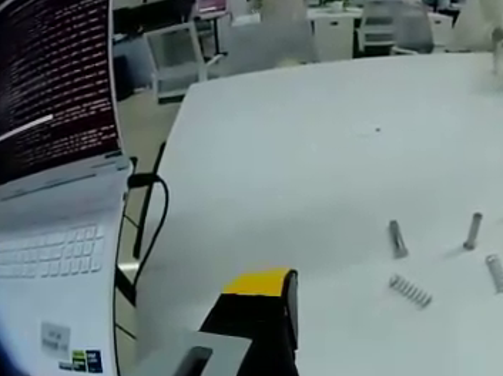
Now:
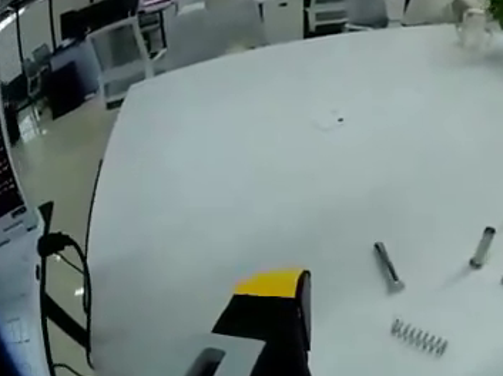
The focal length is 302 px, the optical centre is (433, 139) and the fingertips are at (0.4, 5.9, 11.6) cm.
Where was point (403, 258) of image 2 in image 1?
[411, 234]
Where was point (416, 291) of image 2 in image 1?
[417, 258]
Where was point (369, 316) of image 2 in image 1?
[376, 272]
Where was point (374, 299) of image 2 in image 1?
[381, 261]
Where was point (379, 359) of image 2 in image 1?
[378, 307]
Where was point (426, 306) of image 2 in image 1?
[423, 270]
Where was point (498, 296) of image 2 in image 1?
[482, 271]
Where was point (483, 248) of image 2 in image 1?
[474, 232]
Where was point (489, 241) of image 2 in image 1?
[477, 225]
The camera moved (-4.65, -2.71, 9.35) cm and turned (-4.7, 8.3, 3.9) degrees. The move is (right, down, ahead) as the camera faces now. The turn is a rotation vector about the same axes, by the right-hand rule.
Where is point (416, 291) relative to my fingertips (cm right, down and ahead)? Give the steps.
Same point in image 1: (417, 258)
Lens distortion: too large to triangulate
Depth ≈ 27.4 cm
Right of the camera ≈ -1.6 cm
Down from the camera ≈ 15.2 cm
Offset = (right, down, depth) - fingertips = (-1.6, 15.2, 27.4) - (0.4, 5.9, 11.6) = (-2.0, 9.3, 15.8) cm
Is that point where the fingertips would close? no
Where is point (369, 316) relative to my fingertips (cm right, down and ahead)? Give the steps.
Same point in image 1: (376, 272)
Lens distortion: too large to triangulate
Depth ≈ 24.2 cm
Right of the camera ≈ -5.9 cm
Down from the camera ≈ 16.5 cm
Offset = (right, down, depth) - fingertips = (-5.9, 16.5, 24.2) - (0.4, 5.9, 11.6) = (-6.3, 10.6, 12.6) cm
Is that point where the fingertips would close? no
